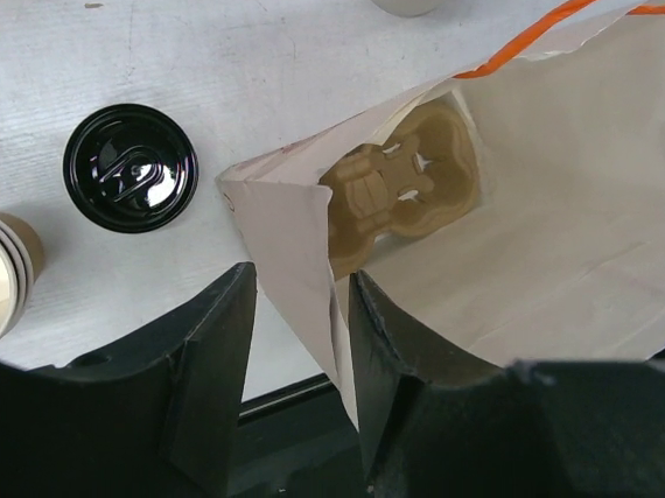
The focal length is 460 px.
What is the distance between the camera and the black lid at (130, 160)?
32.9 cm.
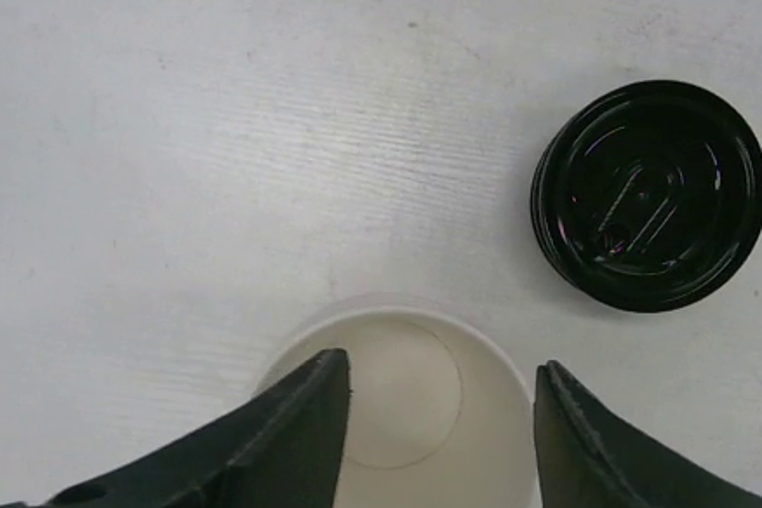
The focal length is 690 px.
What is the distance between the camera and the black lid at (649, 187)?
28.2 cm.
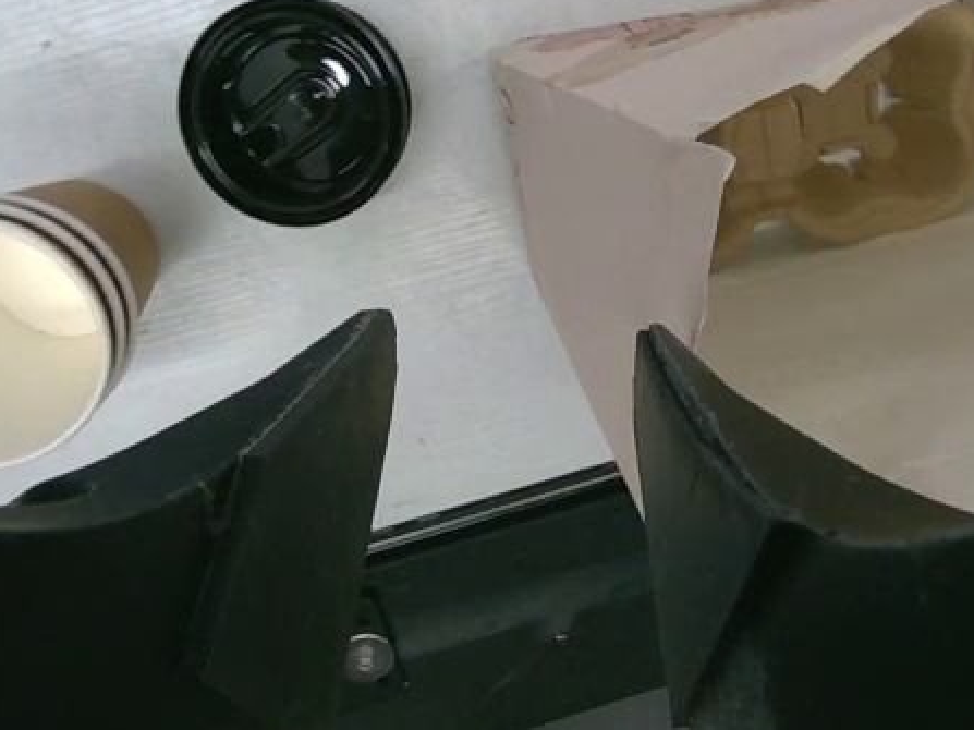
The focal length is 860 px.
What is the distance between the camera and the brown cup carrier at (881, 153)?
41.0 cm.
